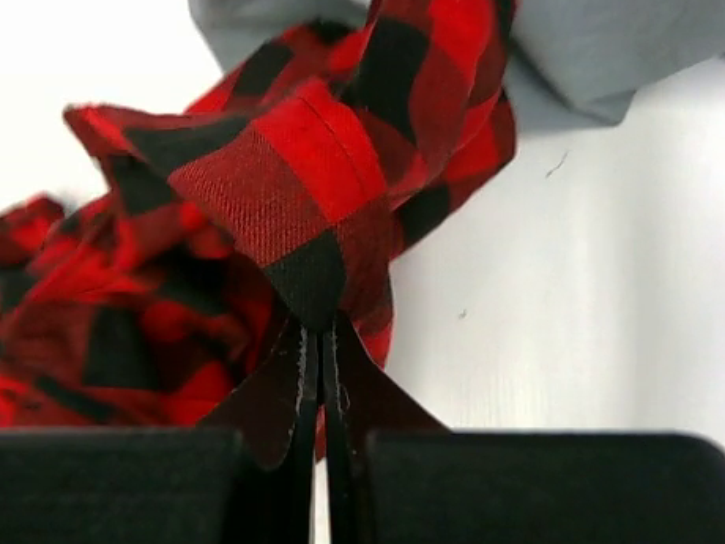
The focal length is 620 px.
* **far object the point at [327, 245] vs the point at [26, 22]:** the point at [26, 22]
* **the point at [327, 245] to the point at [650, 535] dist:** 9.7 centimeters
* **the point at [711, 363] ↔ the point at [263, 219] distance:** 39.7 centimeters
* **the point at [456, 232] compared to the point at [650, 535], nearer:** the point at [650, 535]
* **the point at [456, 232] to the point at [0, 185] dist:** 33.2 centimeters
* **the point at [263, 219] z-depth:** 11.9 centimeters
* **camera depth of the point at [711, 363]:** 42.1 centimeters
